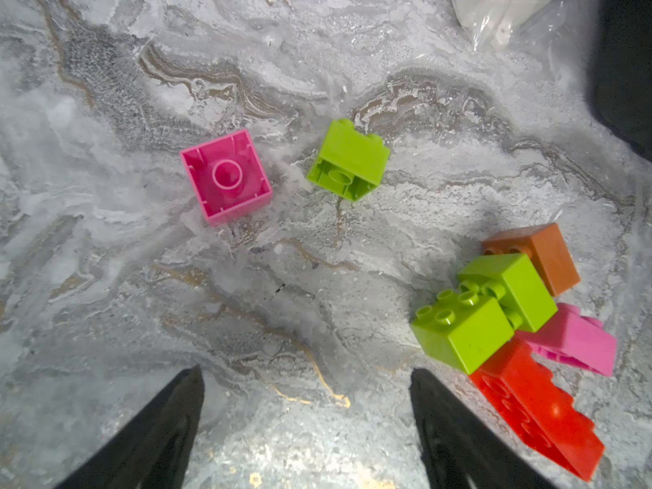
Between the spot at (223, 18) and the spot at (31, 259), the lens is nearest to the spot at (31, 259).
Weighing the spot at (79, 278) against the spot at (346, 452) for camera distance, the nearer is the spot at (79, 278).
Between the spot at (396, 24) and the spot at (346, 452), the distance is 241mm.
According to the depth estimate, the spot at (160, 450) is 69mm from the camera.
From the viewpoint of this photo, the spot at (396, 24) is 180mm away.
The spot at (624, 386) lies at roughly 196mm from the camera.
